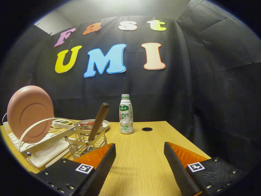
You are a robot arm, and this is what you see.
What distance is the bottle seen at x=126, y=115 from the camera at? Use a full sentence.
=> The bottle seen at x=126, y=115 has a depth from the camera of 41.9 cm.
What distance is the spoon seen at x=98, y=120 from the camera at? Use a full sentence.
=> The spoon seen at x=98, y=120 has a depth from the camera of 16.0 cm.
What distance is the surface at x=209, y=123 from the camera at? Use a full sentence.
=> The surface at x=209, y=123 has a depth from the camera of 47.8 cm.
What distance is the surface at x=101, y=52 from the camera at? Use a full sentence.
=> The surface at x=101, y=52 has a depth from the camera of 75.4 cm.
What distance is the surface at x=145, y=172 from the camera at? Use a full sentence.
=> The surface at x=145, y=172 has a depth from the camera of 15.5 cm.
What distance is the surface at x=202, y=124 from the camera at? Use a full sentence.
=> The surface at x=202, y=124 has a depth from the camera of 53.9 cm.
